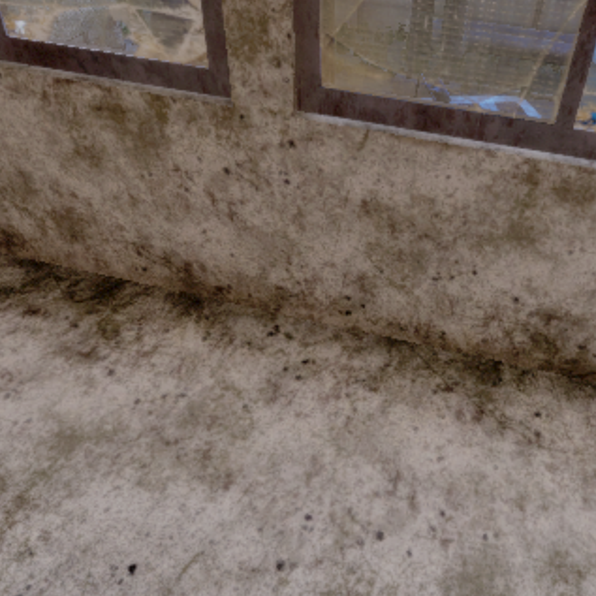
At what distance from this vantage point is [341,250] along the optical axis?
2129mm

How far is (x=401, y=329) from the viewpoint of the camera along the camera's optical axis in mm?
2246

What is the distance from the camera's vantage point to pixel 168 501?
1.77 m

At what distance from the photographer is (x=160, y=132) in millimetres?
2115

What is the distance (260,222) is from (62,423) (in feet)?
3.03

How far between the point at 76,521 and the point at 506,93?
1790cm

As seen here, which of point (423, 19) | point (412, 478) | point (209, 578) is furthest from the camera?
point (423, 19)

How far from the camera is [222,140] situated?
2.04 meters

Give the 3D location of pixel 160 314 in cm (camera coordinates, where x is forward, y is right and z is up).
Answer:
(243, -51, -8)

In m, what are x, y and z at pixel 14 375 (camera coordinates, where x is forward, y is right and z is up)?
(2.21, -0.95, -0.27)

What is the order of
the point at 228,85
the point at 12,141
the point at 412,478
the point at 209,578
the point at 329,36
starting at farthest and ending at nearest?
1. the point at 329,36
2. the point at 12,141
3. the point at 228,85
4. the point at 412,478
5. the point at 209,578

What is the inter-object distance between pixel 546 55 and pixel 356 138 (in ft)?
57.7

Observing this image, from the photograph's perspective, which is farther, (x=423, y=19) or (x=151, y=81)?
(x=423, y=19)

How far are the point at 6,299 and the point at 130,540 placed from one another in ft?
4.13

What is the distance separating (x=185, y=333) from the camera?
2344 mm

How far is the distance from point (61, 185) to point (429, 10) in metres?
15.5

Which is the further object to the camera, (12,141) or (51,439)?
(12,141)

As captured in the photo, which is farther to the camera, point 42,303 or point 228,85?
point 42,303

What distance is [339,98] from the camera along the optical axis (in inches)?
72.2

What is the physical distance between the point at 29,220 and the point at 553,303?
205 centimetres

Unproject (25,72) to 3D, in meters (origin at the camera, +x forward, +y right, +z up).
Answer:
(2.17, -0.86, 0.72)

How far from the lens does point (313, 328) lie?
2.34 metres

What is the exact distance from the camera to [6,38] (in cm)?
213
